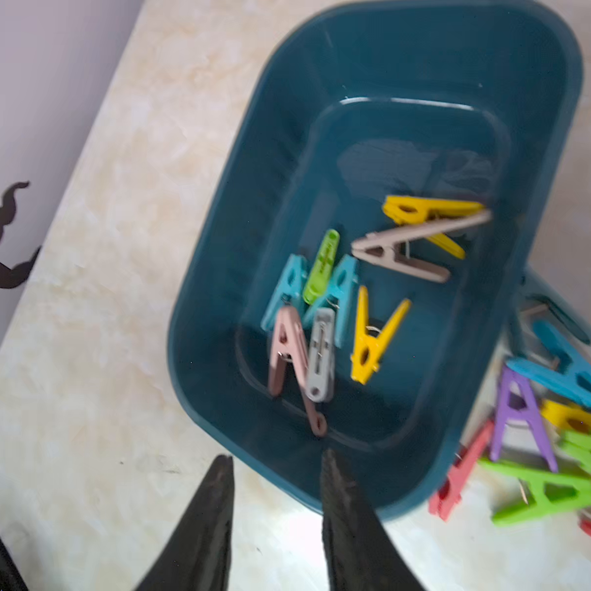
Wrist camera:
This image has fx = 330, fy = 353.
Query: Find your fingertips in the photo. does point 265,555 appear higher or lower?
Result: Lower.
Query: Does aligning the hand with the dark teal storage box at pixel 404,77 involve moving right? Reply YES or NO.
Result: YES.
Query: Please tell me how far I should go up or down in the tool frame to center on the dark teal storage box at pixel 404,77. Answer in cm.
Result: 10.6 cm up.
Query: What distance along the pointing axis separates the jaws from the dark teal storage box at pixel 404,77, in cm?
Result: 18.8 cm.
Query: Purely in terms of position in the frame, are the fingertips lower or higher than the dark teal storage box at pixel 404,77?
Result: Lower.
